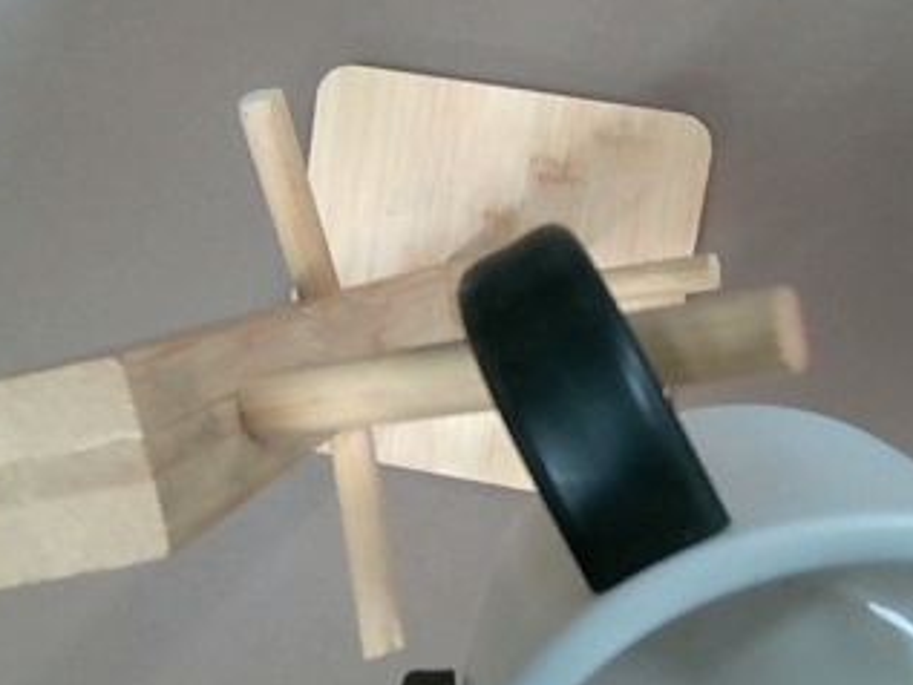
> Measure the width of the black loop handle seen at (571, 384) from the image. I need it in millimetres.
15
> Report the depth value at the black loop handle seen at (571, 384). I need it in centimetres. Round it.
11
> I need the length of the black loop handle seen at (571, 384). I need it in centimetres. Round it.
4
